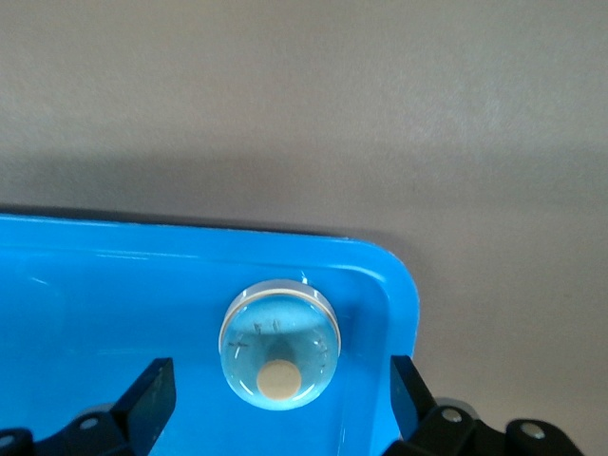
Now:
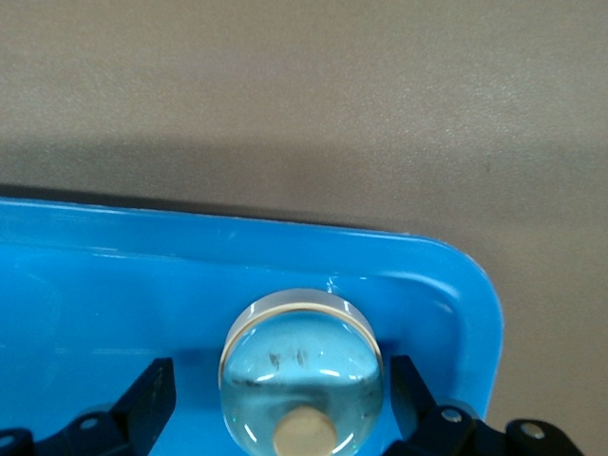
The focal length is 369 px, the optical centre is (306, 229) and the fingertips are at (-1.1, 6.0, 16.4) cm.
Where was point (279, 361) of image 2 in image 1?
[260, 328]
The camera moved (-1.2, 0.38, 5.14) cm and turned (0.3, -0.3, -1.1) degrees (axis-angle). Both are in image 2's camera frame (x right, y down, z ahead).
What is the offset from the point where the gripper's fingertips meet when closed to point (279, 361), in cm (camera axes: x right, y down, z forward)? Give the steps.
Match in image 1: (260, 328)
Lens distortion: small
With the camera's turn undone = (260, 328) rotated by (-0.3, 0.3, 1.1) degrees = (260, 329)
Disparity in y = 329 - 361 = -32 px
Pixels from centre = 329 - 229 = 100 px
Depth = (focal length * move down - pixels from centre * move ahead) / disparity = (369 * 0.38 - 100 * 5.14) / (-32) = (140.22 - 514) / (-32) = -373.78 / (-32) = 11.7 cm
Right of the camera = (x - centre x) * depth / focal length = (279 - 306) * 11.7 / 369 = -0.9 cm
Down from the camera = (y - centre y) * depth / focal length = (361 - 229) * 11.7 / 369 = 4.2 cm
Offset = (right, down, depth) - fingertips = (-0.9, 4.2, 11.7) - (-1.1, 6.0, 16.4) = (0.2, -1.8, -4.7) cm
Between the fingers? no
